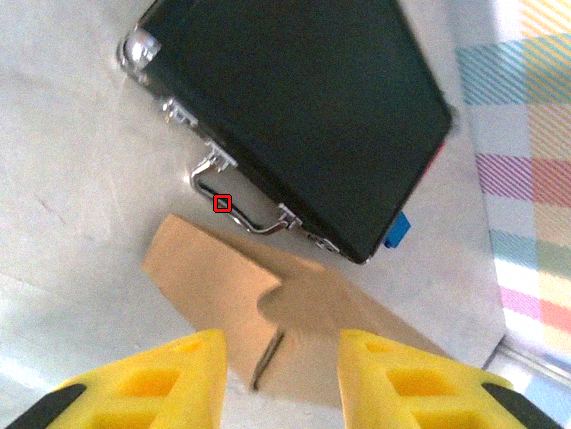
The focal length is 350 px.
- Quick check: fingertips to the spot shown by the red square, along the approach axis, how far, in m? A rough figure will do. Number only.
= 0.22
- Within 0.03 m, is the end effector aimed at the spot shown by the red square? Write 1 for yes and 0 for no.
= 0
